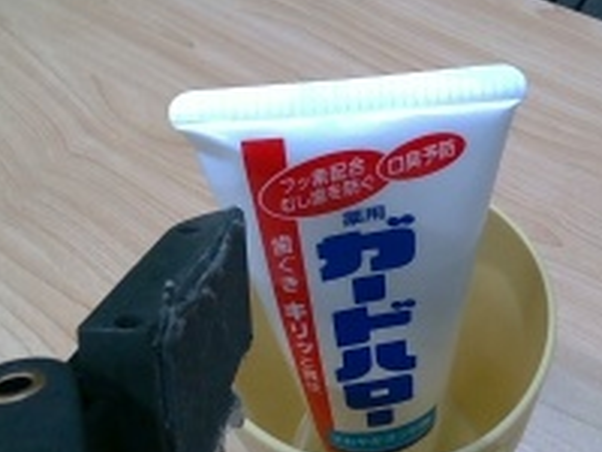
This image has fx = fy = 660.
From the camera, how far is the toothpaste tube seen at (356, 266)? 5.3 in
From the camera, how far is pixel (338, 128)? 4.5 in
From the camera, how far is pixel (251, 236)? 5.1 in
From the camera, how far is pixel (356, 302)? 5.5 in
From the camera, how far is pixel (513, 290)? 6.8 in
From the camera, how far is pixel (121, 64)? 16.6 in
